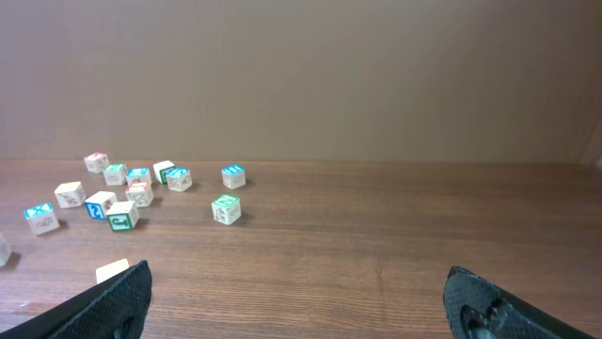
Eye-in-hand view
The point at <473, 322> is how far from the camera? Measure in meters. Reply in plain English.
From the lens, the point at <473, 322> is about 0.081 meters away.
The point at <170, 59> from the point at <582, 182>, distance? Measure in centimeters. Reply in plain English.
Straight-line distance, the point at <170, 59> to the point at <582, 182>: 76.1 centimeters.
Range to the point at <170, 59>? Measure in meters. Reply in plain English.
The depth of the point at <170, 59> is 0.568 meters.
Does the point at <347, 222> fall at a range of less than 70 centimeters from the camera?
Yes
